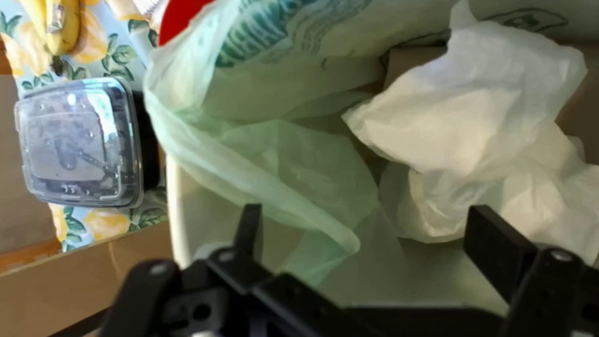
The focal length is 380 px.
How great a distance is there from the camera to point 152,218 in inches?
19.37

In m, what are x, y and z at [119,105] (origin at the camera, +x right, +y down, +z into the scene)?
(-0.197, -0.069, 0.416)

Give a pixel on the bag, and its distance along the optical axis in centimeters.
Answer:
(273, 187), 16.2 centimeters

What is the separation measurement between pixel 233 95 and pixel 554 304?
0.13m

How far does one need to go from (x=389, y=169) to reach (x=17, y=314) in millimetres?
305

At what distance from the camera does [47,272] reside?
0.32m

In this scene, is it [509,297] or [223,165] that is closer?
[509,297]

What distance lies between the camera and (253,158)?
164 millimetres

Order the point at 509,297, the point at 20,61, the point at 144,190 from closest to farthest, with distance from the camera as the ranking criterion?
the point at 509,297 < the point at 144,190 < the point at 20,61

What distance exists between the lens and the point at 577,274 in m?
0.11

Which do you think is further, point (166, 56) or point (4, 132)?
point (4, 132)

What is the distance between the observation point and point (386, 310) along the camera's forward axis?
0.311 ft

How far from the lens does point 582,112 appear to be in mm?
245

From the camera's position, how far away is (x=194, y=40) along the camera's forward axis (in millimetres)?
151

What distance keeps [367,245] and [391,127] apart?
2.51 inches

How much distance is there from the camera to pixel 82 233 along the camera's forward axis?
56.7 cm

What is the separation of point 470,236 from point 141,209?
1.441 feet

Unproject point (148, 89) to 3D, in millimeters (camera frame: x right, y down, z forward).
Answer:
(-62, -32, 156)
